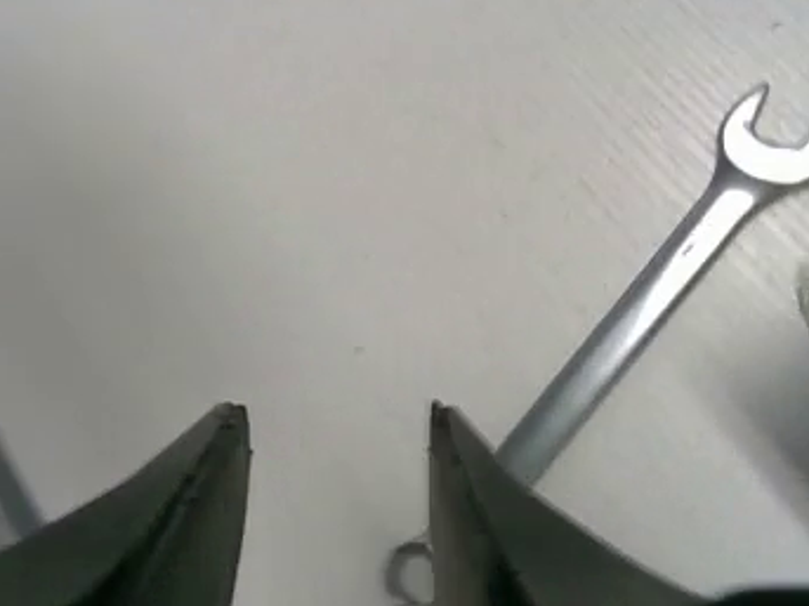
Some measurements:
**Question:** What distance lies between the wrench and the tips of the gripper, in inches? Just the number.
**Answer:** 6.6

